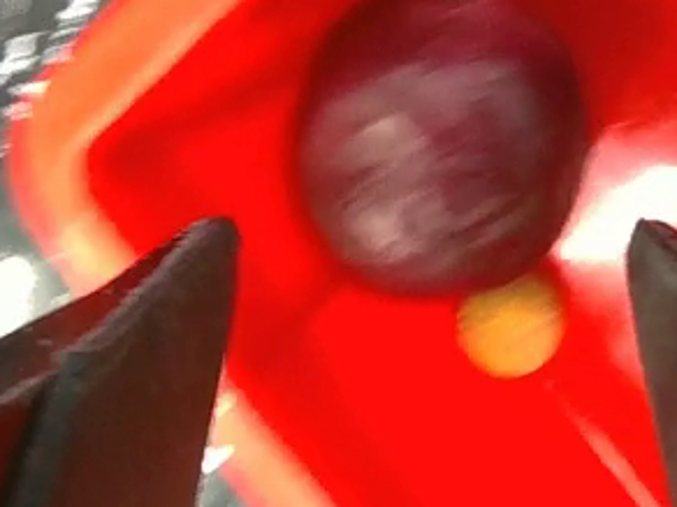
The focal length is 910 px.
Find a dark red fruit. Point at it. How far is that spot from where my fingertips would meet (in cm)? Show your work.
Where the fingertips would meet: at (429, 239), depth ≈ 14.9 cm
Dark red fruit: at (439, 130), depth ≈ 14.9 cm
Forward = object depth − fingertip depth = 14.9 − 14.9 = 0.0 cm
Right of the fingertips ≈ 0.2 cm
Down from the fingertips ≈ -1.8 cm
Total distance = √(forward² + right² + down²) = √(0.0² + 0.2² + (-1.8)²) = 1.8 cm
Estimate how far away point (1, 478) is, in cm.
6.9
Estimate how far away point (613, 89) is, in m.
0.19
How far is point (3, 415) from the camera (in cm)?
7.2
